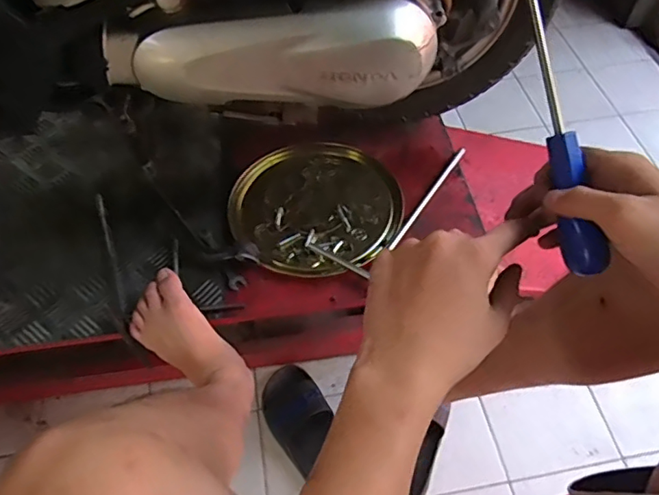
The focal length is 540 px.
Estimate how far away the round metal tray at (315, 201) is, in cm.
83.4
